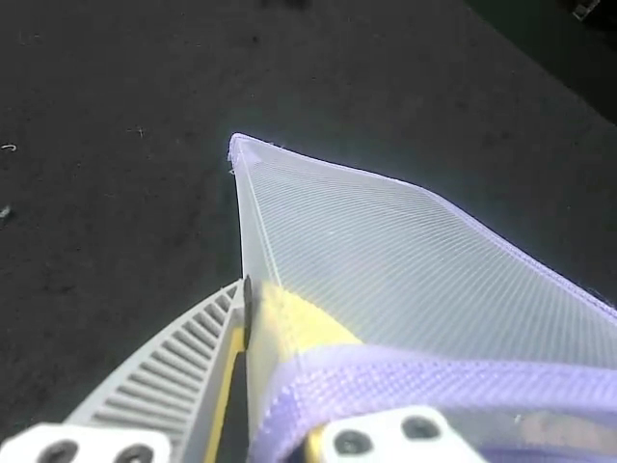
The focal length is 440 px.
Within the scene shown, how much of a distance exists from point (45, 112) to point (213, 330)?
0.237 m

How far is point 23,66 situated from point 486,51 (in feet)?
1.079

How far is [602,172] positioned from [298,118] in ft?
0.723

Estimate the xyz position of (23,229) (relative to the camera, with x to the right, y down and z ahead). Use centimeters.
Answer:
(-15.6, 0.2, 25.0)

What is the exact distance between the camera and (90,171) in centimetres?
26.7

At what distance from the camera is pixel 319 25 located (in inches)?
12.87

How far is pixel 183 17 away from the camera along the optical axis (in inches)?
12.34

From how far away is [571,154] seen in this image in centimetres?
31.6

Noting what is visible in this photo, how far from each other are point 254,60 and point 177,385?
0.265m

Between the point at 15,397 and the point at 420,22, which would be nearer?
the point at 15,397

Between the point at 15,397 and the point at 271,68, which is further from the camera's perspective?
the point at 271,68

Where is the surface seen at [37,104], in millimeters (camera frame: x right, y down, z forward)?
(-165, -76, 277)

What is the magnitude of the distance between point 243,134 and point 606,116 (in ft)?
0.901

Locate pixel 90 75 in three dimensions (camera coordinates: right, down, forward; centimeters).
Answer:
(-13.6, -9.8, 28.9)

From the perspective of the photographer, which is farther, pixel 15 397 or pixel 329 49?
pixel 329 49

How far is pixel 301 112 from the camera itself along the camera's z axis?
0.983 ft

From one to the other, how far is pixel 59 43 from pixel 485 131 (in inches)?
11.76

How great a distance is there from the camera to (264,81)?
304 millimetres

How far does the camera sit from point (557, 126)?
32.3cm

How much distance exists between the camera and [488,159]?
1.002ft

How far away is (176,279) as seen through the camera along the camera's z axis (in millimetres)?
252
